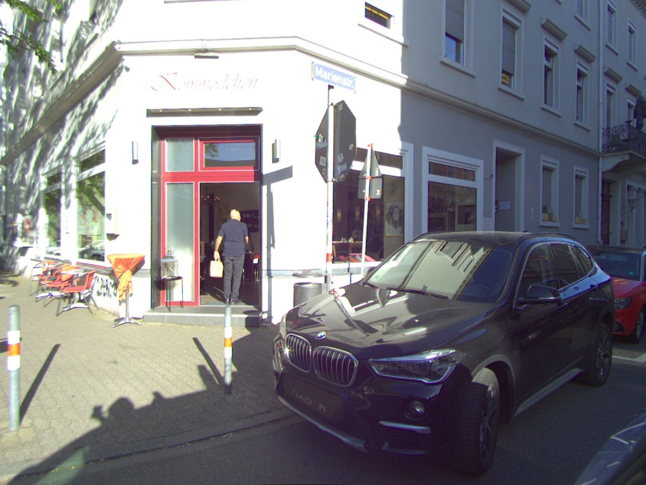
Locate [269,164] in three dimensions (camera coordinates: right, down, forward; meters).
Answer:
(-0.91, -1.27, 6.71)

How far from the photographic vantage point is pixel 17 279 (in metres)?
12.2

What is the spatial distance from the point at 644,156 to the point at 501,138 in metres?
9.57

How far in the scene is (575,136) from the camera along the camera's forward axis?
13.6 metres

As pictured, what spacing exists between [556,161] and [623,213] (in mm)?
6663

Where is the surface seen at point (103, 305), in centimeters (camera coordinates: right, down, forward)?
(-419, 116, 744)

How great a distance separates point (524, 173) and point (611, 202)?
8.50 meters

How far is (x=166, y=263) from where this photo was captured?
7071mm

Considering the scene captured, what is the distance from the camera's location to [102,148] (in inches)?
304

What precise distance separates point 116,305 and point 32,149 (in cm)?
895

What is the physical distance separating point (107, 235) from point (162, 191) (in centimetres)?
148

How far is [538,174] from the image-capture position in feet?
41.0

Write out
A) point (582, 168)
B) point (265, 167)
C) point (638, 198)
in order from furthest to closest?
point (638, 198), point (582, 168), point (265, 167)

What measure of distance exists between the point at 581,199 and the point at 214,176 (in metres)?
13.9

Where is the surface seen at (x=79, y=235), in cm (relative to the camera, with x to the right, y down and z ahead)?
(-576, -15, 920)

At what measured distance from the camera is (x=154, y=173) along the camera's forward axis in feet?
22.4

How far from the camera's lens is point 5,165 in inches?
651

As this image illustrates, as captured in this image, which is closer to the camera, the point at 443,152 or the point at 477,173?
the point at 443,152

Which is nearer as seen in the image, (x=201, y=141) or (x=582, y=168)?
(x=201, y=141)

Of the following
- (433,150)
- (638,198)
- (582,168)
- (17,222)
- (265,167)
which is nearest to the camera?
(265,167)

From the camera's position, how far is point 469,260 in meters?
5.47

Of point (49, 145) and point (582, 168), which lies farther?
point (582, 168)

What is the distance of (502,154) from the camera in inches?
487
